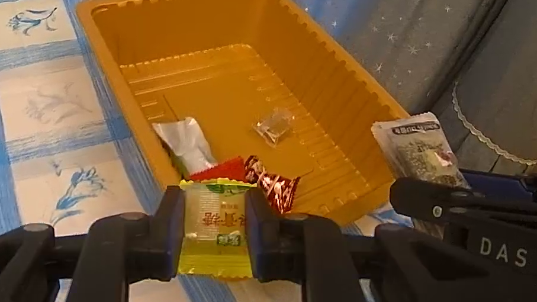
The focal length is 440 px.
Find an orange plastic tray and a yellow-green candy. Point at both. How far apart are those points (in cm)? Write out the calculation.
Orange plastic tray: at (347, 83), depth ≈ 38.6 cm
Yellow-green candy: at (214, 237), depth ≈ 13.2 cm
Difference across the image ≈ 12.9 cm
Depth difference = 38.6 - 13.2 = 25.4 cm
Distance = √(difference across the image² + depth difference²) = √(12.9² + 25.4²) = 28.5 cm
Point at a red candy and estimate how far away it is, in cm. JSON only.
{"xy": [276, 183], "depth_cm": 33.2}
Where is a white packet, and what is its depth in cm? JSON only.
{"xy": [185, 139], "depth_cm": 33.7}
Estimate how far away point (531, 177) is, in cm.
18.0
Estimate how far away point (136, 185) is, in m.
0.328
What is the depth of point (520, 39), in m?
0.942
